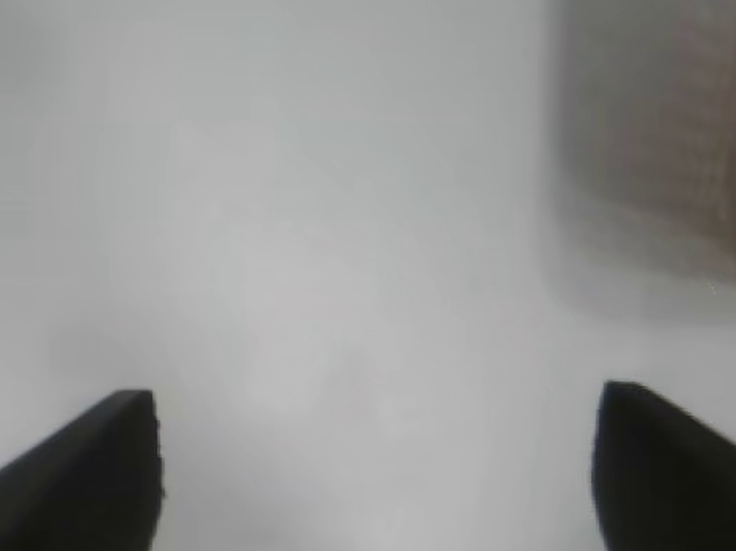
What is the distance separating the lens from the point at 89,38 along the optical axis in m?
0.295

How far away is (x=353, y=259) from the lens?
0.315 m

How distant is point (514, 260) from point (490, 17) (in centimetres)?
9.2

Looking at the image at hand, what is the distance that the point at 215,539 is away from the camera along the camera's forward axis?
0.342 m

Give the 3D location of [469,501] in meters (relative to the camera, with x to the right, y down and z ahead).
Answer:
(0.043, 0.096, 0.339)

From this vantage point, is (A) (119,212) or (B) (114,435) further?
(A) (119,212)

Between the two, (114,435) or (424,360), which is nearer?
(114,435)

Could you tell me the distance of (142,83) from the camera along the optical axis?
299mm

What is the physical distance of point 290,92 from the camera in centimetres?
30.0

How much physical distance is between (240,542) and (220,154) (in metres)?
0.163

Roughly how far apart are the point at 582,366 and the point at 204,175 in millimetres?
168

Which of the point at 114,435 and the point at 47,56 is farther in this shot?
the point at 47,56

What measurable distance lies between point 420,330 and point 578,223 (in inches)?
2.94

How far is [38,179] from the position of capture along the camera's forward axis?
307 millimetres

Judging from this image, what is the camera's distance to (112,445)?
10.5cm

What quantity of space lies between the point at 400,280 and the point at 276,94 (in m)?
0.086

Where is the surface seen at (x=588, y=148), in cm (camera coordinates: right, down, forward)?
(8.4, -4.8, 30.5)

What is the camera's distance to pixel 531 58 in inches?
11.69

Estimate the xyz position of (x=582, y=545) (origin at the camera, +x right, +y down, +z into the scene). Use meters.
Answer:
(0.092, 0.116, 0.344)

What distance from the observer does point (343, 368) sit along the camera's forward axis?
32.5 centimetres

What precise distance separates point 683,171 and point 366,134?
122 mm
